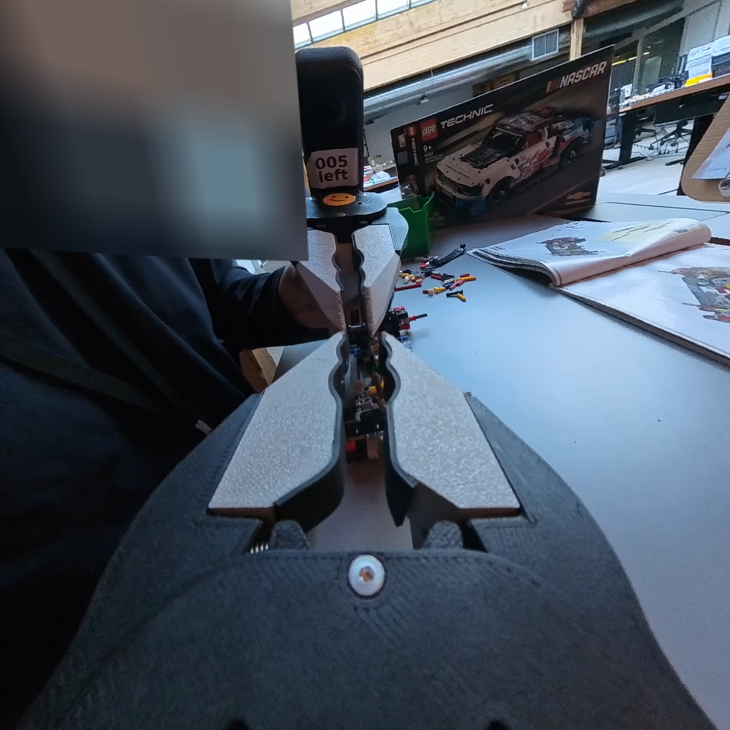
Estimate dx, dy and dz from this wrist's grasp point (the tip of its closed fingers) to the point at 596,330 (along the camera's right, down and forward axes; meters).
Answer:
(0.228, -0.020, 0.148)

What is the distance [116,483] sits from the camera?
21.9cm

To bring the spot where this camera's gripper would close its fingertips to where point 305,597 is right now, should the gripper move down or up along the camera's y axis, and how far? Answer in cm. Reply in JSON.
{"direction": "down", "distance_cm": 5.0}

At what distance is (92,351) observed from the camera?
0.218 meters

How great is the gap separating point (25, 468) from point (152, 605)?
0.202 metres

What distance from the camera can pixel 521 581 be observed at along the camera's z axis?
4.9cm

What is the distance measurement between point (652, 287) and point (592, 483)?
10.90 inches

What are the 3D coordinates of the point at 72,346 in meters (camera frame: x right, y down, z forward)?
(-0.197, -0.012, 0.206)

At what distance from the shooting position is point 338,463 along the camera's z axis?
0.250ft

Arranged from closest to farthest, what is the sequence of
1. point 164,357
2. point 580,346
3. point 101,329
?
point 101,329 < point 164,357 < point 580,346

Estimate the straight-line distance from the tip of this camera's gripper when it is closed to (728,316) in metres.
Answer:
0.329

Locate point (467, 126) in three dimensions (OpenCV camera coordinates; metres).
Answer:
(0.239, -0.559, 0.717)

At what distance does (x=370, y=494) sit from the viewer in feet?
0.694

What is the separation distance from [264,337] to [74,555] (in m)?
0.244

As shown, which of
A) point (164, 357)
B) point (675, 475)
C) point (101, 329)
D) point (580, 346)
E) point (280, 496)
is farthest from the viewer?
point (580, 346)

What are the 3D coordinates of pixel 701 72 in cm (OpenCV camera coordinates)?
(371.3, -323.1, 337.7)

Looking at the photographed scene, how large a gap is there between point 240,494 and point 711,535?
21.4 centimetres

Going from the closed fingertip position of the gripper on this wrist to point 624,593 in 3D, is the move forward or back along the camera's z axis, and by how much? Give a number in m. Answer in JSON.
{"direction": "back", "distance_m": 0.101}

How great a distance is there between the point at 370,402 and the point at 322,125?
20.3 cm

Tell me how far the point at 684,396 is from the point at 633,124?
5.350 meters

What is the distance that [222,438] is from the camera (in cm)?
8.0

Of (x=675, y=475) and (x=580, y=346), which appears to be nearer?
(x=675, y=475)

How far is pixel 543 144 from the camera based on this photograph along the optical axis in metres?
0.673

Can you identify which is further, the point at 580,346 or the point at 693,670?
the point at 580,346

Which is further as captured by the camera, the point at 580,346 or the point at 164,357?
the point at 580,346

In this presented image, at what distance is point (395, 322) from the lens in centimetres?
34.7

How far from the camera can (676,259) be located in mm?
366
